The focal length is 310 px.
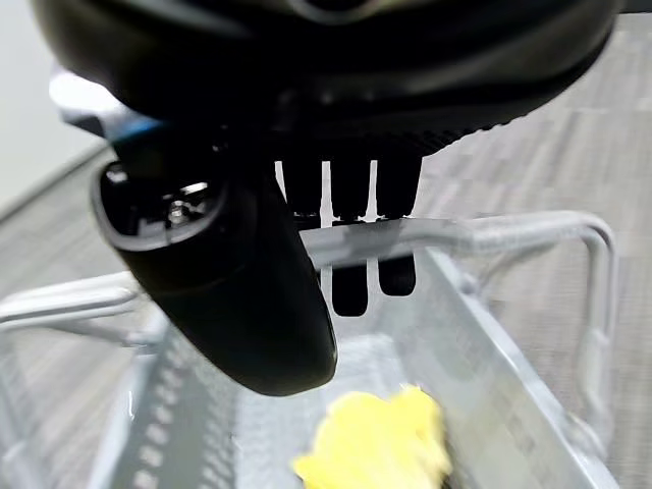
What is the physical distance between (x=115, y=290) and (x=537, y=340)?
2.416ft

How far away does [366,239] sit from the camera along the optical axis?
10.2 centimetres

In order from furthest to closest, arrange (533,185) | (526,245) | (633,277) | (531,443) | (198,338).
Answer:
(533,185) → (633,277) → (531,443) → (526,245) → (198,338)

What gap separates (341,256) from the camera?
0.333 feet

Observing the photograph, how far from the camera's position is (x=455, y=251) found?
0.356 feet

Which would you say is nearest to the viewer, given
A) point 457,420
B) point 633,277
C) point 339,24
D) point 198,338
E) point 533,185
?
point 339,24

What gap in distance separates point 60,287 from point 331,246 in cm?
14.1

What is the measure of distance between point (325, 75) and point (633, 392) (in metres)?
0.76

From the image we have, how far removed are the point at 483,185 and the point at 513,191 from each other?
8.7 cm

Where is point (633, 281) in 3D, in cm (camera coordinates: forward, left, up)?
(64.9, -65.8, -5.9)

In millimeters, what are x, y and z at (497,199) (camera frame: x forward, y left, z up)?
(924, -520, 166)

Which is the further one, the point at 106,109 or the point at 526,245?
the point at 526,245

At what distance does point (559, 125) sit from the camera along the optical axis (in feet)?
3.54

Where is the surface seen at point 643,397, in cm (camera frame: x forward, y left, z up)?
(51.3, -54.4, -24.5)

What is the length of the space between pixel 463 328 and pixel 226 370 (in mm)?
242

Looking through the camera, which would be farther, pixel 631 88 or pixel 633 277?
pixel 631 88

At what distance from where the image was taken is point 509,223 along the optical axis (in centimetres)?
12.1

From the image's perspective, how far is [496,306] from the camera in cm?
70.3

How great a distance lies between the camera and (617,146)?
3.068 feet

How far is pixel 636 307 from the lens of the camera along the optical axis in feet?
2.01

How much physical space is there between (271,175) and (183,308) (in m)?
0.03

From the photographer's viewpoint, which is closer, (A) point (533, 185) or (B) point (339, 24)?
(B) point (339, 24)

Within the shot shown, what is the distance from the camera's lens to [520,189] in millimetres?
925
